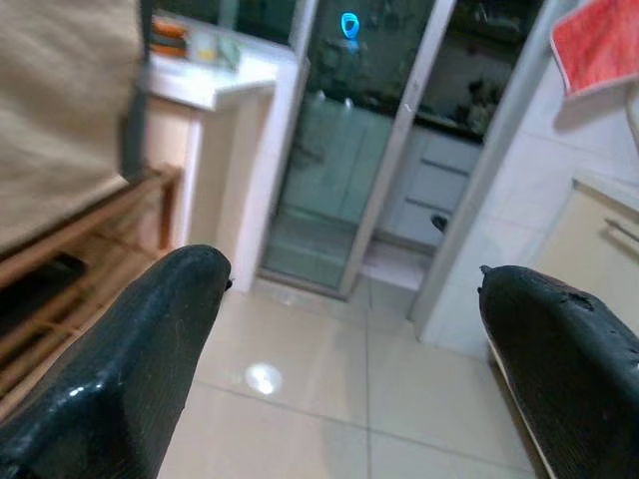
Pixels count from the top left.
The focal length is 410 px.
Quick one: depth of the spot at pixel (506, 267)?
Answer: It's about 93 millimetres away.
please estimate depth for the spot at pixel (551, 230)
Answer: About 1192 millimetres from the camera.
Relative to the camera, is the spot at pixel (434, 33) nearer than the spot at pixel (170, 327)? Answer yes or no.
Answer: no
